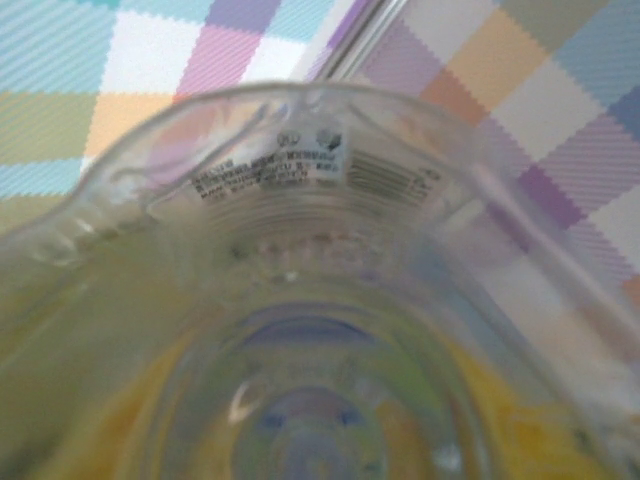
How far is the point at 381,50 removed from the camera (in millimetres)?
569

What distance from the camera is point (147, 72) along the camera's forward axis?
1.293 ft

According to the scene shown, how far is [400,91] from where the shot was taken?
570mm

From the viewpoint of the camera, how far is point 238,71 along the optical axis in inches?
18.94

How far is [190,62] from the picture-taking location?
41.9cm

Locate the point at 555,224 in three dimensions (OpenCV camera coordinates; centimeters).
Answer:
(30.9, -2.1, 49.8)

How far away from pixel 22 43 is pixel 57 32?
2.6 cm

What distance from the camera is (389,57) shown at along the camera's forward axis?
1.853 ft

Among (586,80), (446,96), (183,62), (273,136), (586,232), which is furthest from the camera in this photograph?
(446,96)

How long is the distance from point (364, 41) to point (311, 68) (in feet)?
0.28

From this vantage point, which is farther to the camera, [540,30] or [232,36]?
[540,30]

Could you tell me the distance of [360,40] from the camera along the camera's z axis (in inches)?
21.83

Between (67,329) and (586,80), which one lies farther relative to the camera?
(586,80)

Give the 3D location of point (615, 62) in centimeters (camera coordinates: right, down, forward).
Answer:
(33.1, -19.6, 42.7)

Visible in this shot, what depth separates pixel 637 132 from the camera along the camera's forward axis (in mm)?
431

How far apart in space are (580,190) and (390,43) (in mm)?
320

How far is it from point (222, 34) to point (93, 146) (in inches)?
7.33
